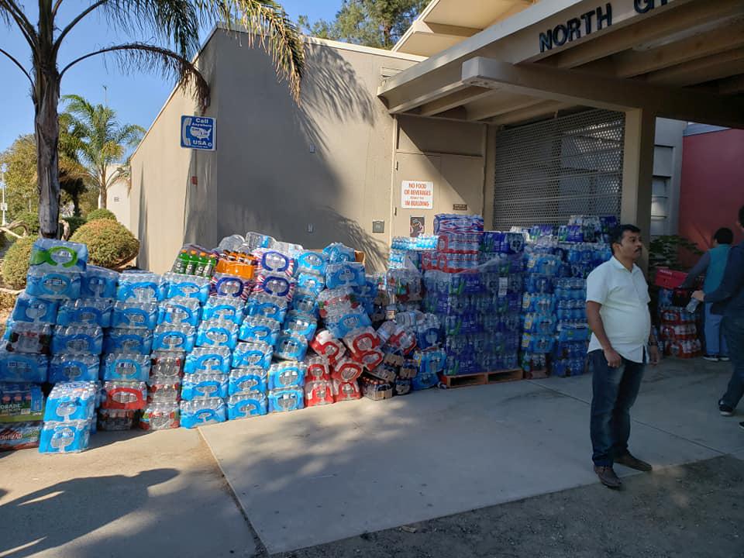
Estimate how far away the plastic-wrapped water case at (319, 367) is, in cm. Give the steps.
Opposite edges: (317, 355), (317, 380)
Real size ~ 28.1 cm
Size in pixels = 380 - 355 = 25 px
Focal length ~ 580 px
Distance = focal length * real size / size in pixels = 580 * 28.1 / 25 = 651.9 cm
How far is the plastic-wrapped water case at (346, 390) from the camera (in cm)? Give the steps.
Opposite edges: (332, 391), (360, 391)
Real size ~ 31.7 cm
Size in pixels = 360 - 332 = 28 px
Distance = focal length * real size / size in pixels = 580 * 31.7 / 28 = 656.6 cm
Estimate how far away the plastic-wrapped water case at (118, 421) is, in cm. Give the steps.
Opposite edges: (98, 419), (137, 421)
Real size ~ 37.5 cm
Size in pixels = sqrt((137 - 98)**2 + (421 - 419)**2) = 39 px
Distance = focal length * real size / size in pixels = 580 * 37.5 / 39 = 557.7 cm
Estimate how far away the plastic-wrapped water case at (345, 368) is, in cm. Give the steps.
Opposite edges: (332, 369), (363, 369)
Real size ~ 34.8 cm
Size in pixels = 363 - 332 = 31 px
Distance = focal length * real size / size in pixels = 580 * 34.8 / 31 = 651.1 cm
